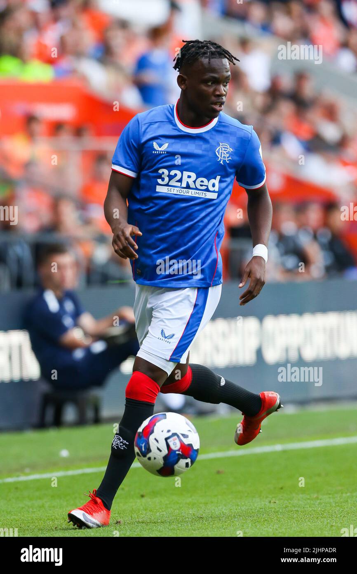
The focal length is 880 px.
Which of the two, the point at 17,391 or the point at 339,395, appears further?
the point at 339,395

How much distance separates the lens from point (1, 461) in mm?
7934

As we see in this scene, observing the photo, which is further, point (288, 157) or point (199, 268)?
point (288, 157)

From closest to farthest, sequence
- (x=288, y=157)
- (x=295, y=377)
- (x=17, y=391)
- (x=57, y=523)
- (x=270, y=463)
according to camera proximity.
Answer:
(x=57, y=523) → (x=270, y=463) → (x=17, y=391) → (x=295, y=377) → (x=288, y=157)

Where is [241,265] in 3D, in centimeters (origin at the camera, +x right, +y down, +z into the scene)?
(86, -30, 1206)

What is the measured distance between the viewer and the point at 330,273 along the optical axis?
1333 cm

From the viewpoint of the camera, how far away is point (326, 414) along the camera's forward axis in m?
10.9

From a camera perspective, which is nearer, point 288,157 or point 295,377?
point 295,377

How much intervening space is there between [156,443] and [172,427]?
0.14m

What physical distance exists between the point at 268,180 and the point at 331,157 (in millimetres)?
3158

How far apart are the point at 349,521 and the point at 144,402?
1298 mm

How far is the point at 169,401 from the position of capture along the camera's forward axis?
10703 millimetres

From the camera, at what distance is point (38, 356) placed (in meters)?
9.88

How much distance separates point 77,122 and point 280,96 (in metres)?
5.82

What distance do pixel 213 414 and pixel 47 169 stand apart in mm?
3930

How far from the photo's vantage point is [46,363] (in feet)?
32.4

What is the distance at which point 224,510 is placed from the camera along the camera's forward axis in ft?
17.6

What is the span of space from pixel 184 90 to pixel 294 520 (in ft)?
8.29

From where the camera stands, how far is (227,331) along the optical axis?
1138 centimetres

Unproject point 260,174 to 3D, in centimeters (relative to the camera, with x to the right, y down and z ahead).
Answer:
(50, -69, 539)

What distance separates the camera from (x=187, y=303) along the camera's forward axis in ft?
16.9

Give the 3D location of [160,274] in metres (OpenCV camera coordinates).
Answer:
(-0.11, -0.07, 5.09)

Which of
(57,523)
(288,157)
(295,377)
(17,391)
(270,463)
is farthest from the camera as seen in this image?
(288,157)
